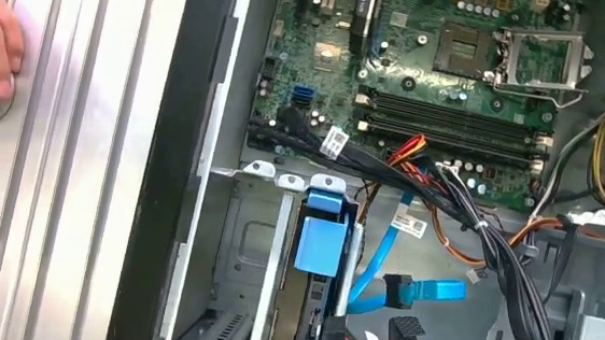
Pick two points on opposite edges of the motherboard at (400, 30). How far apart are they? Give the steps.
Actual size ≈ 25.0 cm
Opposite edges: (279, 1), (585, 75)
Size in pixels = √((585 − 279)² + (75 − 1)²) = 315 px
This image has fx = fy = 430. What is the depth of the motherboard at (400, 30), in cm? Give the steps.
Depth = focal length × actual size ÷ size in pixels = 430 × 25.0 ÷ 315 = 34.1 cm
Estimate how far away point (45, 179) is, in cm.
36.6
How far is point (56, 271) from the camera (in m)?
0.364
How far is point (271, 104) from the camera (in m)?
0.350
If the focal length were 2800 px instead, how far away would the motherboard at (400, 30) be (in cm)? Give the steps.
Depth = focal length × actual size ÷ size in pixels = 2800 × 25.0 ÷ 315 = 222.2 cm
